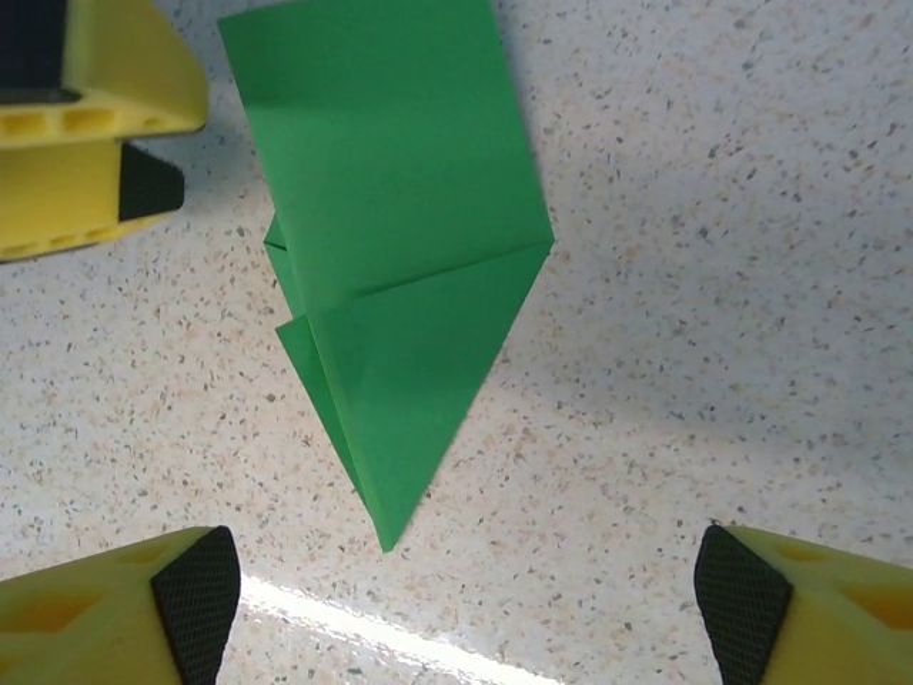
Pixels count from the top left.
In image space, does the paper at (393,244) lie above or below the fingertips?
above
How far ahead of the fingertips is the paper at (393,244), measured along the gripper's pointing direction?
0.139 m
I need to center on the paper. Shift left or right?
left
